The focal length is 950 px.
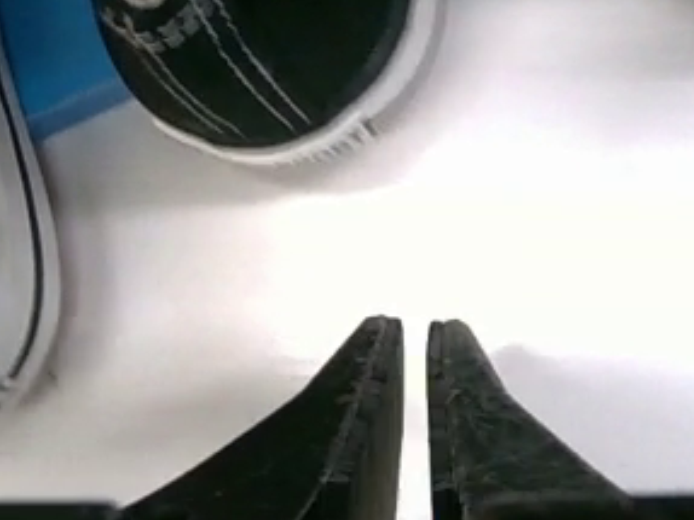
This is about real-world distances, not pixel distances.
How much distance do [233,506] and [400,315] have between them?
0.389 ft

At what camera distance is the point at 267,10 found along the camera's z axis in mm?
136

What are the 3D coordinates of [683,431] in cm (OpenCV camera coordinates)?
(6.5, 3.3, 17.8)

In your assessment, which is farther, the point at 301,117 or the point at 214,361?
the point at 214,361

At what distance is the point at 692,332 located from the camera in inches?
7.06

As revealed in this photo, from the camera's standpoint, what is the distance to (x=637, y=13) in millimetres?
190

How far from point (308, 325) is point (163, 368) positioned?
33 mm

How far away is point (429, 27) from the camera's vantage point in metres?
0.17

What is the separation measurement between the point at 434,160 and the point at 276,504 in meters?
0.12

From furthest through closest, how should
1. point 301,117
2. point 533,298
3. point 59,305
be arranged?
point 59,305
point 533,298
point 301,117

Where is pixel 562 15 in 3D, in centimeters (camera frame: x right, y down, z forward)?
(4.5, -5.1, 19.4)

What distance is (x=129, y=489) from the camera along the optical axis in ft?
0.28

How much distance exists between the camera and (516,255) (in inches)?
7.49

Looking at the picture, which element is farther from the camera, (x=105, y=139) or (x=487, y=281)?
(x=105, y=139)

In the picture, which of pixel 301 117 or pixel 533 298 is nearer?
pixel 301 117

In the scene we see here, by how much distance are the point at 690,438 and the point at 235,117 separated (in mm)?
104

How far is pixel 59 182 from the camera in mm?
218

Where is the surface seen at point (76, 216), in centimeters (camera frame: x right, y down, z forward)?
(-5.9, -1.0, 21.6)

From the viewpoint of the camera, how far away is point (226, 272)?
0.676 ft

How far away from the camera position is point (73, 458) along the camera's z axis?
0.688ft

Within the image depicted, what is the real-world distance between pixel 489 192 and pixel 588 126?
0.96 inches

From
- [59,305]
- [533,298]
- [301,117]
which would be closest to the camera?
[301,117]

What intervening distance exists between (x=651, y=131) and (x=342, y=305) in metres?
0.07
